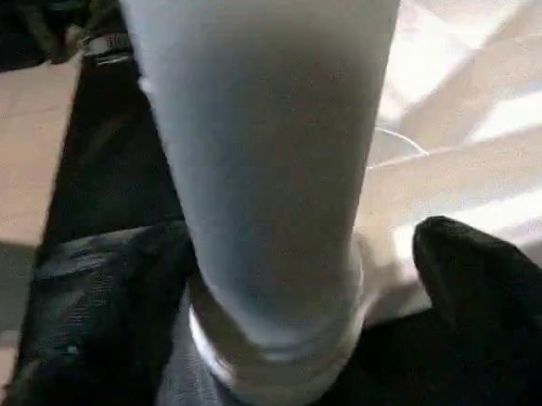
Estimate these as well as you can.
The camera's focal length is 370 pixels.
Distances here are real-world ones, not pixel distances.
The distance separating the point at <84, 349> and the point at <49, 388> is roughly 0.007m.
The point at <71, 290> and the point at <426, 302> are 0.137m apart.
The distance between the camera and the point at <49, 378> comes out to 0.055m.
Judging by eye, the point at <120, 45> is 0.277m from the camera.
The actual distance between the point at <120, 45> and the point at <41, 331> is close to 0.219m.
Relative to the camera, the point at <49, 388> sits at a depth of 0.055m.
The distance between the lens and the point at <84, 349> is 0.060m.
